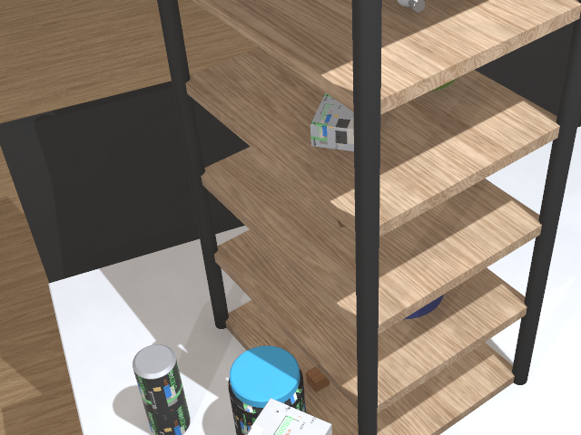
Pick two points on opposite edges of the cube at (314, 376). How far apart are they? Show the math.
Physical size ≈ 2.8 cm
Opposite edges: (309, 370), (323, 387)
Size in the image = √((323 - 309)² + (387 - 370)²) = 22 px
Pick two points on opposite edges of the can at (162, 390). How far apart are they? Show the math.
Physical size ≈ 5.2 cm
Opposite edges: (141, 395), (182, 386)
Size in the image = √((182 - 141)² + (395 - 386)²) = 42 px
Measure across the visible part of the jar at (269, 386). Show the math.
Physical size ≈ 8.5 cm
Opposite edges: (230, 394), (302, 381)
Size in the image = √((302 - 230)² + (394 - 381)²) = 73 px
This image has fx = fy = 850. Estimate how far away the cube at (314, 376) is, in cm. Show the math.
Distance = focal length · physical size / size in the image = 850 · 2.8 / 22 = 108.2 cm
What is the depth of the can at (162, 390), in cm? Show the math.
Distance = focal length · physical size / size in the image = 850 · 5.2 / 42 = 105.2 cm
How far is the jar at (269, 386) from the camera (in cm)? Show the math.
Distance = focal length · physical size / size in the image = 850 · 8.5 / 73 = 99.0 cm
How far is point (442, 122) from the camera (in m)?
0.88
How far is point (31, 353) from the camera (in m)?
2.13
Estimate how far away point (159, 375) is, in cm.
101.5
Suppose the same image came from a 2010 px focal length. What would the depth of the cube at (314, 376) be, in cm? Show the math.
Distance = focal length · physical size / size in the image = 2010 · 2.8 / 22 = 255.8 cm
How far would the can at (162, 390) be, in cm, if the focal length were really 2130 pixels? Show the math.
Distance = focal length · physical size / size in the image = 2130 · 5.2 / 42 = 263.7 cm
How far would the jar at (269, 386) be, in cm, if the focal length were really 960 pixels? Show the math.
Distance = focal length · physical size / size in the image = 960 · 8.5 / 73 = 111.8 cm
